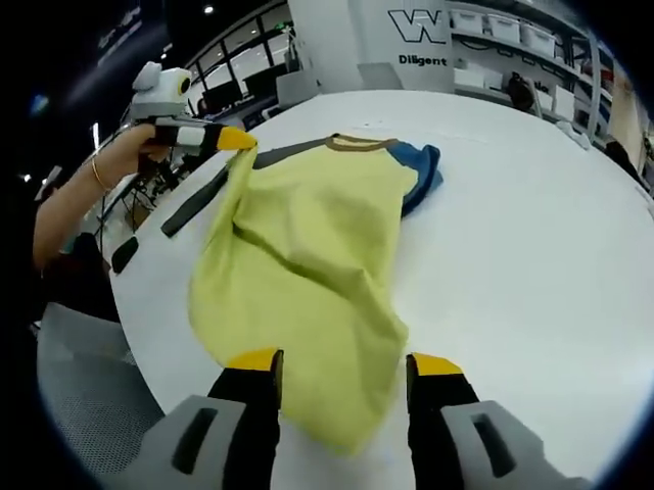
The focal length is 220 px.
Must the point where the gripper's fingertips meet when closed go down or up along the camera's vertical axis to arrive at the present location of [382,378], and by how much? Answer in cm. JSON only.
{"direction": "down", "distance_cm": 2.4}

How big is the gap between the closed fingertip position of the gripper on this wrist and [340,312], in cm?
3.3

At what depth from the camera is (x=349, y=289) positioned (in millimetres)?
161

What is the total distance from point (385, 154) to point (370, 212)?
0.176 m

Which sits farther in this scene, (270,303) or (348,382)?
(270,303)

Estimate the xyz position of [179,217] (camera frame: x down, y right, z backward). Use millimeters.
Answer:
(-73, -310, -327)

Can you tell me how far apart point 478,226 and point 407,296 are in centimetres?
11.3

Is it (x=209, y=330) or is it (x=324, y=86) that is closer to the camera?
(x=209, y=330)

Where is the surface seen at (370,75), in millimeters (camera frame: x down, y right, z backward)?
(-1556, 263, -1353)

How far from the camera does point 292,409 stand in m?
0.116

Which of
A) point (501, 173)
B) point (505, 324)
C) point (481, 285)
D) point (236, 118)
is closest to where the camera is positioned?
point (505, 324)

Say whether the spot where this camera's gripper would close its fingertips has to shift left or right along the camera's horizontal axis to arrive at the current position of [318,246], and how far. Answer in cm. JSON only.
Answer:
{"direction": "left", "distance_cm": 2.9}

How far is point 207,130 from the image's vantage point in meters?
0.175

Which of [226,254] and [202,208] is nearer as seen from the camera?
[226,254]

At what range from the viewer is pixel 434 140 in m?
0.323

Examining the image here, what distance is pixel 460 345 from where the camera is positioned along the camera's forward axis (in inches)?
4.92

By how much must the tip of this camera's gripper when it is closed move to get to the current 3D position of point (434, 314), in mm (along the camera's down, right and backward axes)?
(-12, 59, -16)

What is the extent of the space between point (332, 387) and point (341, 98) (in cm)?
94.7

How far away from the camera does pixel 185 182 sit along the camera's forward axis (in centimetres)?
47.6

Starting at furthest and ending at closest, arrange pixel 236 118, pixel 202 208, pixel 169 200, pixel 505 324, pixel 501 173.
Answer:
pixel 236 118
pixel 169 200
pixel 202 208
pixel 501 173
pixel 505 324

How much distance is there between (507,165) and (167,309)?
1.738 ft

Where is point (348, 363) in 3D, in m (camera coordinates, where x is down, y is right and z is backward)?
(0.073, 0.006, -0.132)

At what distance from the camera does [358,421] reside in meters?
0.106

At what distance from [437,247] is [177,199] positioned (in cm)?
55.6

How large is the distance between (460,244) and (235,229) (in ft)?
0.814

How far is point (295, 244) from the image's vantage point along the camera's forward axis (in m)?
0.188

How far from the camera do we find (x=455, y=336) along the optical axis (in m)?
0.130
